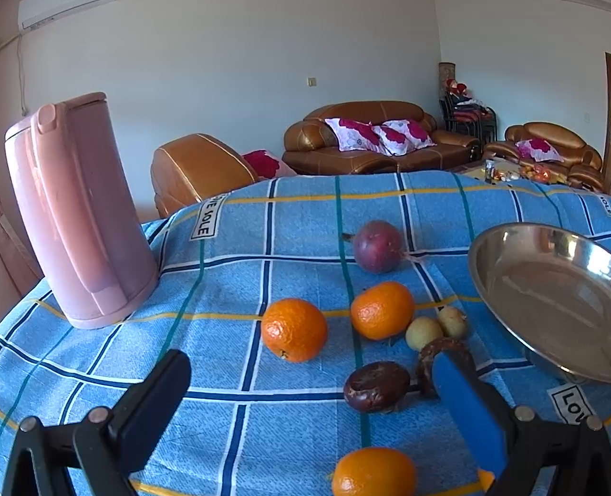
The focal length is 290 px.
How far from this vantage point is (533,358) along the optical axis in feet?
0.49

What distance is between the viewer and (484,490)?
0.09 metres

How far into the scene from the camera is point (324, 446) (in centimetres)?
14.0

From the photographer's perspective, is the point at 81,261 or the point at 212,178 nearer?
the point at 81,261

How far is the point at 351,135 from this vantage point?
2257 mm

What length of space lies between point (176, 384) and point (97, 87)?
7.893ft

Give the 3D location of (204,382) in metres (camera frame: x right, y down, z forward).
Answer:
(-0.074, 0.095, 0.185)

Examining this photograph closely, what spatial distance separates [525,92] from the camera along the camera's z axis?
2664 millimetres

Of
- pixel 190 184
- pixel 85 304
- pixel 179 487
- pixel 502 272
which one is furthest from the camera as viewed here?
pixel 190 184

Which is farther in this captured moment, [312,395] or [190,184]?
[190,184]

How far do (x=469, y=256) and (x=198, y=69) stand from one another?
243.8 cm

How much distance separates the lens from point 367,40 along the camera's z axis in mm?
2681

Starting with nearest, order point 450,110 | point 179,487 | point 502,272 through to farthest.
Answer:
point 179,487 → point 502,272 → point 450,110

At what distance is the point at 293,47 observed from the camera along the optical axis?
2.28 m

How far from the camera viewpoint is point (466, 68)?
3.24 meters

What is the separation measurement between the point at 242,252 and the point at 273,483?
0.762 feet

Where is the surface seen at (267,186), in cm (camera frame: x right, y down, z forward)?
(-4.7, -7.6, 35.6)

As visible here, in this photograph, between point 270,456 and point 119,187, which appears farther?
point 119,187

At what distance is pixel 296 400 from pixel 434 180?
301 mm

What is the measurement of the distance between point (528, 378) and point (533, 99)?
431.6 centimetres

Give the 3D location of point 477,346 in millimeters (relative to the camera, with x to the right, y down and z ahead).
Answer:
(128, 71, 182)

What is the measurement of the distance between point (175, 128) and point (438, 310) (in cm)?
232.7

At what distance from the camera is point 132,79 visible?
165.1cm
